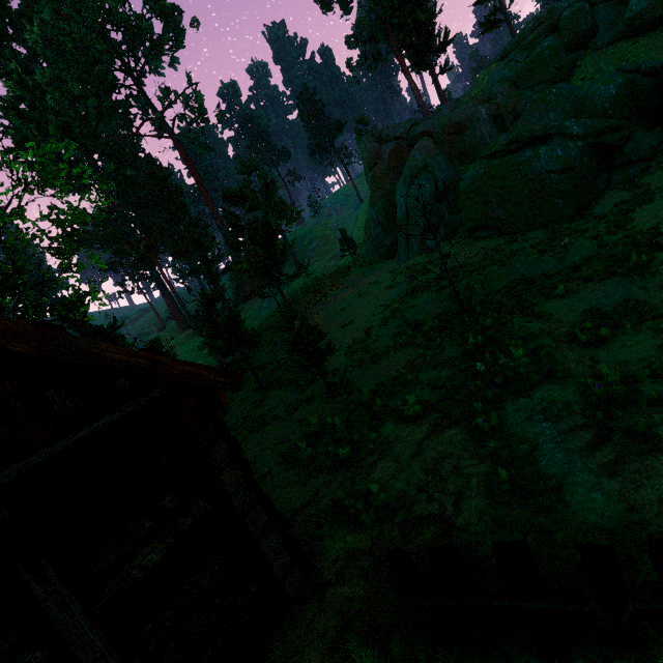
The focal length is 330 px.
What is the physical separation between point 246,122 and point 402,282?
6293cm

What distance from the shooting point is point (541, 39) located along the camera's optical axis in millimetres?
24906

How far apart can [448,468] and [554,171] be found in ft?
54.7

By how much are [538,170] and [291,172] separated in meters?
62.9

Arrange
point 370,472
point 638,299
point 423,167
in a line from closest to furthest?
1. point 370,472
2. point 638,299
3. point 423,167

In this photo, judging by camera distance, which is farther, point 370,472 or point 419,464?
point 370,472

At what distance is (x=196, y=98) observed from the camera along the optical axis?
4697 centimetres

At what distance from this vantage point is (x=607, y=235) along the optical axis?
12.0m

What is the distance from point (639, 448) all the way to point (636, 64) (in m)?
23.1

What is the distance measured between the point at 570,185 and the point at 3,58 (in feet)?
239

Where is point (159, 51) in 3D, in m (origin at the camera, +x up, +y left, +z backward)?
(36.80, 22.65, -43.53)

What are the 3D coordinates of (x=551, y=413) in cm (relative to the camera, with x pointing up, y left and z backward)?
(-154, -412, -621)

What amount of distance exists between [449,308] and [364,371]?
5007 mm

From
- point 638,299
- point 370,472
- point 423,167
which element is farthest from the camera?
point 423,167

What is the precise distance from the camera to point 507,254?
14930mm

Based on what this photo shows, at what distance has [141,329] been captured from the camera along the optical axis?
69.2 m

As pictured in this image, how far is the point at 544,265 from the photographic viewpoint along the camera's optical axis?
43.1 ft

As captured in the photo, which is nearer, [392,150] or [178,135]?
[392,150]

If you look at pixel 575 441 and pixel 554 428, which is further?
pixel 554 428

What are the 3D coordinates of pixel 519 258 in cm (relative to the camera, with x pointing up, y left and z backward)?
(314, -808, -1424)

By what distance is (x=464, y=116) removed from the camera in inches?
1069

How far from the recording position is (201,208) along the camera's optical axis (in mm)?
79438

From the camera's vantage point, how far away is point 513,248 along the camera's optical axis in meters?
16.3
